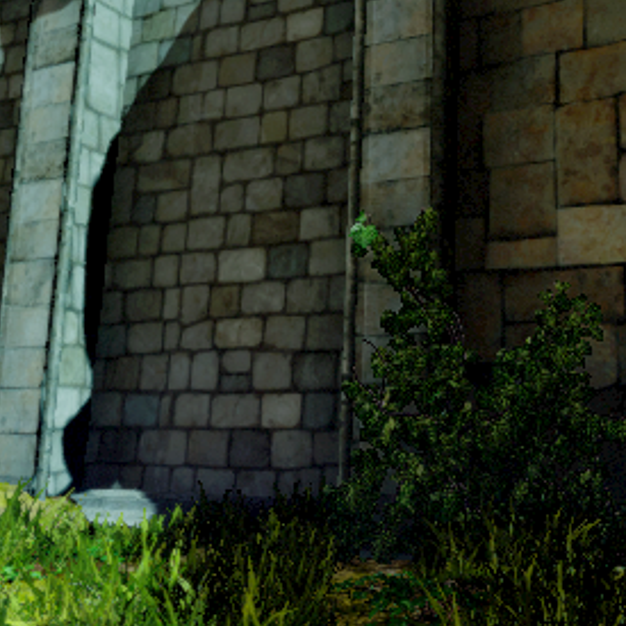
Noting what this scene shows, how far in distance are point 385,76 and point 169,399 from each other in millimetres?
3374

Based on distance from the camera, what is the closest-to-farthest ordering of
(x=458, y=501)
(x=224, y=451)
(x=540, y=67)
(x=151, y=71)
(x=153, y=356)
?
(x=458, y=501), (x=540, y=67), (x=224, y=451), (x=153, y=356), (x=151, y=71)

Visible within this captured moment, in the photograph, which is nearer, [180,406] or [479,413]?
[479,413]

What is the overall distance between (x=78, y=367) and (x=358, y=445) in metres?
3.12

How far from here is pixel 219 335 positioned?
665cm

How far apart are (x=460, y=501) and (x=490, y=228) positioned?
2202 millimetres

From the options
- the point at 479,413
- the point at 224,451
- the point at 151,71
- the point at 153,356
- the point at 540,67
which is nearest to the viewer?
the point at 479,413

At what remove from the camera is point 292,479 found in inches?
237

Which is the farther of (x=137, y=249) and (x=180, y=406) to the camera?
(x=137, y=249)

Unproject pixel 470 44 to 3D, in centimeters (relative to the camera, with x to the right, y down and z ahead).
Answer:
(132, -222, 588)

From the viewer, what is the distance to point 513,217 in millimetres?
5419

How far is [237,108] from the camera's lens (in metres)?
7.02

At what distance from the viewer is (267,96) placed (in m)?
6.86

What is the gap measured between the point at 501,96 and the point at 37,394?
473 cm

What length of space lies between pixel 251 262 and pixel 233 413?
4.29 feet

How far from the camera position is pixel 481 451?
4.69 metres

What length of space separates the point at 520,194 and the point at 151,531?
3.55 m

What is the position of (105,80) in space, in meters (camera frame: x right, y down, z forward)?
(-1.92, -2.26, 7.63)

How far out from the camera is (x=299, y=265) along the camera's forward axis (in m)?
6.34

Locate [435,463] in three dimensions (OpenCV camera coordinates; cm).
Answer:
(83, 99, 470)

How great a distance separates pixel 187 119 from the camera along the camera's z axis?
24.0 feet

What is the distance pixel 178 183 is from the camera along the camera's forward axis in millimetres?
7227
